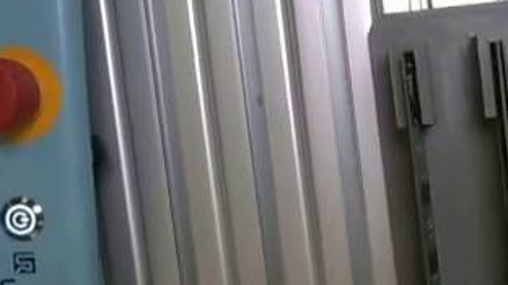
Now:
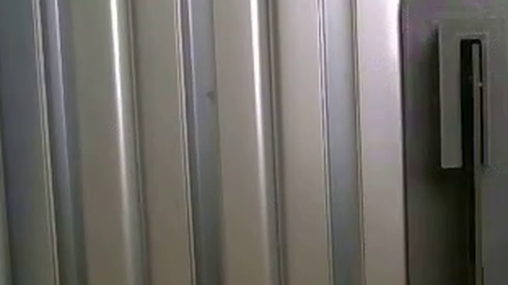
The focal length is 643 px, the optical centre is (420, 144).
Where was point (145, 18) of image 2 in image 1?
[216, 55]
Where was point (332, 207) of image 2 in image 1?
[340, 162]
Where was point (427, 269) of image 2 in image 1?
[401, 194]
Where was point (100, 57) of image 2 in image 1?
[190, 81]
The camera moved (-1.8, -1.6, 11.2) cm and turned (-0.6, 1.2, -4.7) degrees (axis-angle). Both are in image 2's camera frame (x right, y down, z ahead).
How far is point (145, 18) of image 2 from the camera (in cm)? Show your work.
Match in image 1: (216, 55)
Lens distortion: small
Without the rotation = (216, 55) rotated by (0.6, -1.2, 4.7) degrees = (209, 30)
Parallax in x = 209 − 145 = 64 px
Pixels from centre = 209 − 420 = -211 px
Depth = (focal length × move right − pixels from centre × move ahead) ÷ parallax = (643 × (-1.8) − (-211) × 11.2) ÷ 64 = (-1157.4 − (-2363.2)) ÷ 64 = 1205.8 ÷ 64 = 18.8 cm
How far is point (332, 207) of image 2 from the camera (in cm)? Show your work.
Match in image 1: (340, 162)
Lens distortion: small
Without the rotation = (340, 162) rotated by (0.6, -1.2, 4.7) degrees = (325, 148)
Parallax in y = 148 − 207 = -59 px
Pixels from centre = 148 − 144 = 4 px
Depth = (focal length × move down − pixels from centre × move ahead) ÷ parallax = (643 × (-1.6) − 4 × 11.2) ÷ (-59) = (-1028.8 − 44.8) ÷ (-59) = -1073.6 ÷ (-59) = 18.2 cm
